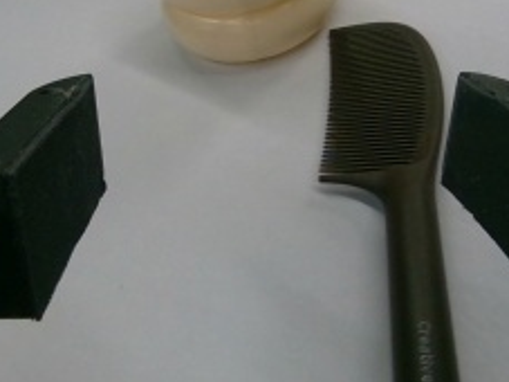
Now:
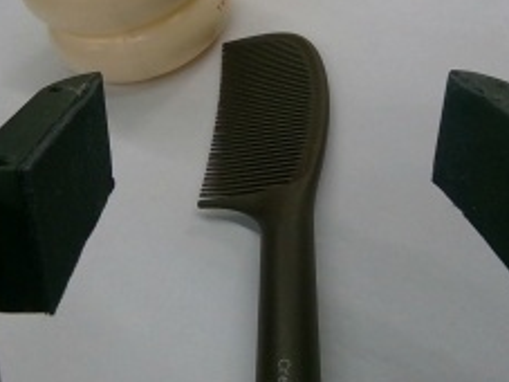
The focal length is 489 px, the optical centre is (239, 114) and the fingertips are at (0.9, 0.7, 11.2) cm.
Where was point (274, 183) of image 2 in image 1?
[394, 163]
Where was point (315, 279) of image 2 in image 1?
[441, 255]
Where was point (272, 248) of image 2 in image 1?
[399, 224]
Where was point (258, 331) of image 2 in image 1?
[391, 297]
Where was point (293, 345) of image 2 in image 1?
[430, 309]
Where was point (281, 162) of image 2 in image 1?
[399, 144]
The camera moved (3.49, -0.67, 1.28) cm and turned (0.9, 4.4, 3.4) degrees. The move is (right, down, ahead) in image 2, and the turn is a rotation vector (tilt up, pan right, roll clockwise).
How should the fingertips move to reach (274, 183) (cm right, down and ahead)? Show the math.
Match in image 1: (394, 163)
Lens distortion: small
Without the rotation = (394, 163) rotated by (-0.9, -4.4, -3.4) degrees = (357, 162)
Parallax in x = 357 - 274 = 83 px
Pixels from centre = 357 - 239 = 118 px
Depth = (focal length · move right - pixels from centre · move ahead) / parallax = (489 · 3.49 - 118 · 1.28) / 83 = (1706.61 - 151.04) / 83 = 1555.57 / 83 = 18.7 cm
Right of the camera = (x - centre x) · depth / focal length = (274 - 239) · 18.7 / 489 = 1.3 cm
Down from the camera = (y - centre y) · depth / focal length = (183 - 114) · 18.7 / 489 = 2.6 cm
From the fingertips = (right, down, depth) - fingertips = (1.3, 2.6, 18.7) - (0.9, 0.7, 11.2) = (0.4, 1.9, 7.5) cm
Between the fingers? no
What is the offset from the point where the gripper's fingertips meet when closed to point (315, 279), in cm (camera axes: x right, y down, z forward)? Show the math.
Match in image 1: (441, 255)
Lens distortion: small
Without the rotation = (441, 255) rotated by (-0.9, -4.4, -3.4) degrees = (407, 248)
Parallax in x = 407 - 315 = 92 px
Pixels from centre = 407 - 239 = 168 px
Depth = (focal length · move right - pixels from centre · move ahead) / parallax = (489 · 3.49 - 168 · 1.28) / 92 = (1706.61 - 215.04) / 92 = 1491.57 / 92 = 16.2 cm
Right of the camera = (x - centre x) · depth / focal length = (315 - 239) · 16.2 / 489 = 2.5 cm
Down from the camera = (y - centre y) · depth / focal length = (279 - 114) · 16.2 / 489 = 5.5 cm
From the fingertips = (right, down, depth) - fingertips = (2.5, 5.5, 16.2) - (0.9, 0.7, 11.2) = (1.6, 4.8, 5.0) cm
Between the fingers? no
